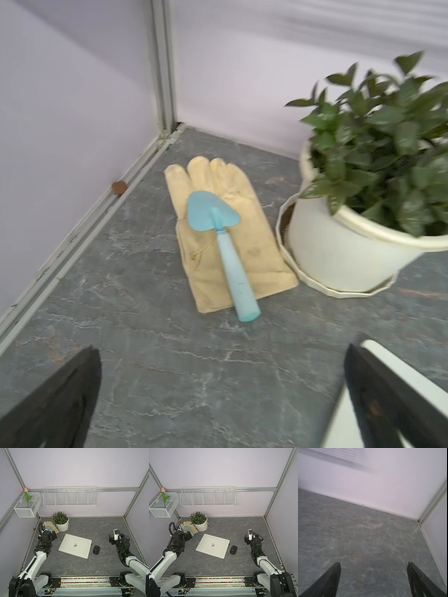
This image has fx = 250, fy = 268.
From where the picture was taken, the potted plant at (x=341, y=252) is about 25.2 centimetres away.
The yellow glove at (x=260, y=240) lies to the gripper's right.
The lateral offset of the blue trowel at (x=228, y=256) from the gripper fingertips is 1.4 centimetres right.
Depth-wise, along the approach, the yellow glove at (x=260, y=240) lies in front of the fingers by 24.1 centimetres.
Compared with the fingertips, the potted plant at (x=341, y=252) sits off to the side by 12.3 centimetres right.
